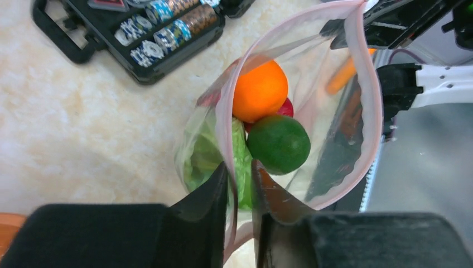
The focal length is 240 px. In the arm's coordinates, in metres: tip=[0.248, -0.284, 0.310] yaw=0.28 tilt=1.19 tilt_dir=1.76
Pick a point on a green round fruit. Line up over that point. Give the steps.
Green round fruit: pixel (279, 143)
Where the gripper would land: (201, 195)
Offset right in the image ≈ 0.042 m
Offset up in the image ≈ 0.028 m
Image right, in the arm's axes = (cos(yaw), sin(yaw)) = (cos(0.28), sin(0.28)) = (0.961, 0.276)
Image up, in the arm's axes = (-sin(yaw), cos(yaw)) = (-0.276, 0.961)
Move = offset right · image right + offset up · image up = 0.042 · (0.961, 0.276) + 0.028 · (-0.276, 0.961) = (0.033, 0.038) m
Goal = tip + move = (0.248, -0.284) + (0.033, 0.038) = (0.281, -0.246) m
Distance to move = √(0.033² + 0.038²) = 0.050 m
Lined up before the move (within 0.02 m)? 0.050 ≥ 0.02, so no
